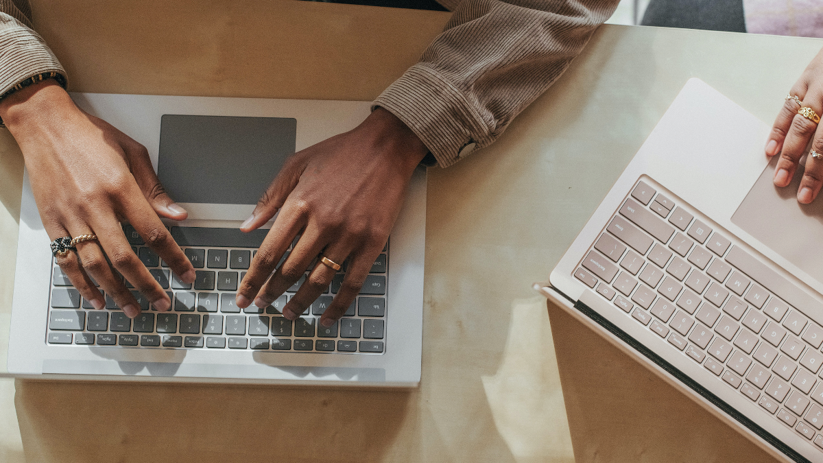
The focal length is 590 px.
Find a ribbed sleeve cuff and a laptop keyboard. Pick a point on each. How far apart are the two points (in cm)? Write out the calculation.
Ribbed sleeve cuff: pixel (435, 113), depth: about 49.5 cm
Laptop keyboard: pixel (217, 304), depth: about 47.7 cm
Difference in the image plane: about 23.7 cm
Depth difference = 49.5 - 47.7 = 1.8 cm
Total distance = sqrt(difference in the image plane^2 + depth difference^2) = sqrt(23.7^2 + 1.8^2) = 23.8 cm
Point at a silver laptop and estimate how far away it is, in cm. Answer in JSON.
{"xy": [221, 258], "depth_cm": 48.2}
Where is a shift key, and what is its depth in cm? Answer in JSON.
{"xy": [646, 220], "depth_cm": 47.8}
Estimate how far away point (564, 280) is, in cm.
47.0
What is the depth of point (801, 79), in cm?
52.8
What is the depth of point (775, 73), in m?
0.54
